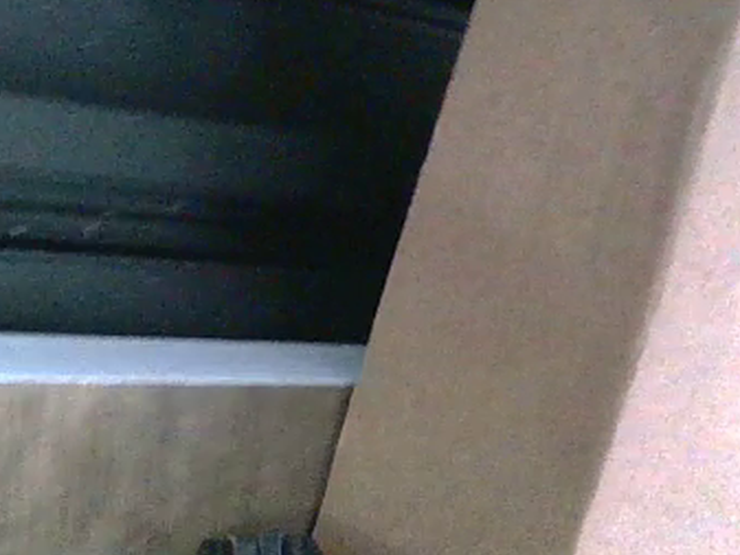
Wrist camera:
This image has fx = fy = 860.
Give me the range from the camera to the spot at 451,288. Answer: The camera is 8.8 centimetres from the spot at 451,288.
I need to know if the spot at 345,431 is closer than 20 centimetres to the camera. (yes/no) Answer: Yes
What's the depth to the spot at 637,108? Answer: That's 7.7 centimetres.
